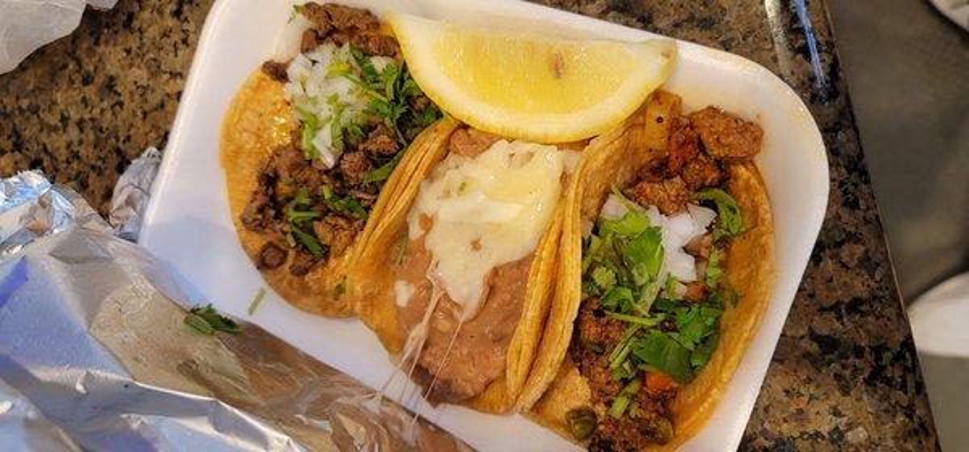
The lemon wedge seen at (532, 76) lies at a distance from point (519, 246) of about 2 inches.
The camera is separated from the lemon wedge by 18 inches.
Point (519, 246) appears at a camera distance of 18 inches.
